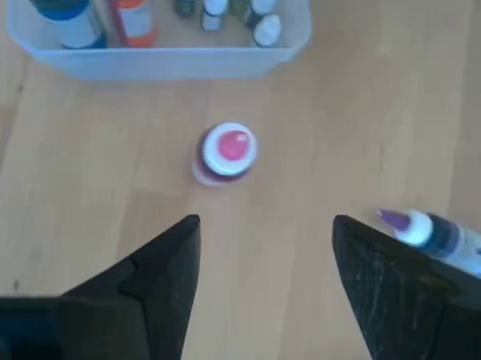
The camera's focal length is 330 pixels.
**Question:** Tell me the sideways distance I'd have to cover to line up with the purple bottle at [445, 239].
1: 16.4 cm left
2: 16.4 cm right
**Answer:** 2

**Question:** How much should the hand move up or down, in its own frame, to line up with the purple bottle at [445, 239]?
1: 8.3 cm down
2: 8.3 cm up
**Answer:** 1

**Question:** Project the fingertip-to-purple bottle at [445, 239] vector onto the approach axis: how long is it?
1: 7.0 cm
2: 13.3 cm
**Answer:** 2

